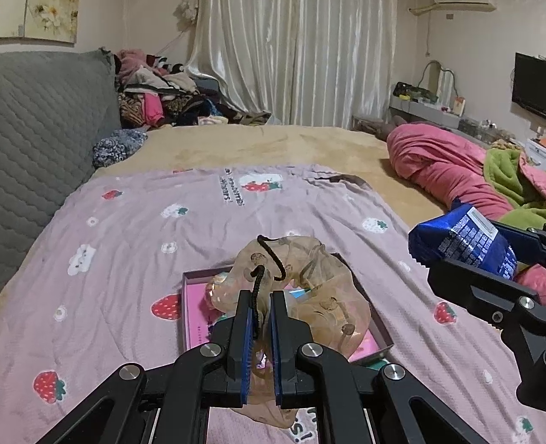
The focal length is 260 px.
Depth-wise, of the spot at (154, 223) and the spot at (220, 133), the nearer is the spot at (154, 223).
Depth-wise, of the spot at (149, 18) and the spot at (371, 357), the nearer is the spot at (371, 357).
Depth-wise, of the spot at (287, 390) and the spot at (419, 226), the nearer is the spot at (287, 390).
